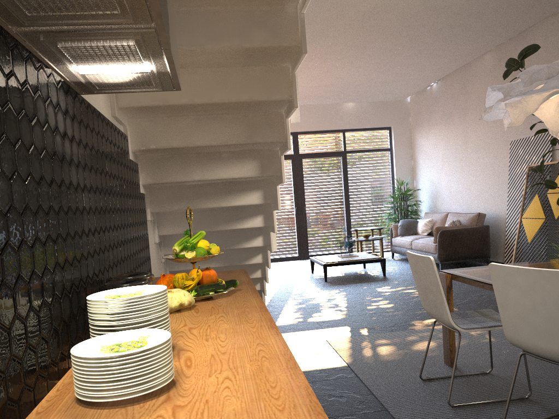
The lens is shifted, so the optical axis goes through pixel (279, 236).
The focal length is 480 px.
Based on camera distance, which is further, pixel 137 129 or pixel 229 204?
pixel 229 204

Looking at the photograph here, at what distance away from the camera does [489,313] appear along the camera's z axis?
3.24m

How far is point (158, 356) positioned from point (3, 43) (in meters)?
0.75

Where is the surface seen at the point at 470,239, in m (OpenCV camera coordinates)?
(3.13, 0.05, 7.94)

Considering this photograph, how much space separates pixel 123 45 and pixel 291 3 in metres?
1.13

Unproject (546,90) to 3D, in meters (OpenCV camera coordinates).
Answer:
(1.37, -0.74, 2.47)

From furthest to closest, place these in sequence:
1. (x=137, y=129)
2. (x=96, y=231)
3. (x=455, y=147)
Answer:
(x=455, y=147) → (x=137, y=129) → (x=96, y=231)

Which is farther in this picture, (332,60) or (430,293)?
(332,60)

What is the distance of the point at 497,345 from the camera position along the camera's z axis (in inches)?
156

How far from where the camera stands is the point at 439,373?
3.43 meters

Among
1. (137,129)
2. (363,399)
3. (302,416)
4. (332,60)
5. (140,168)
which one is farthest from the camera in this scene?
(332,60)

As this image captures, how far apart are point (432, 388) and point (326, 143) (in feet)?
28.0

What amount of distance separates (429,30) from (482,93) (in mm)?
2428

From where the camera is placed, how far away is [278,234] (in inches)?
436

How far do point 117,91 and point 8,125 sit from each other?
64 centimetres

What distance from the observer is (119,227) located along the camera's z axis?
7.04ft

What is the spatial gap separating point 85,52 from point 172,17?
402 mm

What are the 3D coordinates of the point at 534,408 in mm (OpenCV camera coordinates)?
(1471, 996, 2792)

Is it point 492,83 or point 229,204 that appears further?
point 492,83

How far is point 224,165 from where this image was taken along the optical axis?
299 cm

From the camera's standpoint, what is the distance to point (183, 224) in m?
3.55

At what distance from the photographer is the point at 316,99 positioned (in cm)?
1001

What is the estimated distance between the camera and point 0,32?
103 centimetres
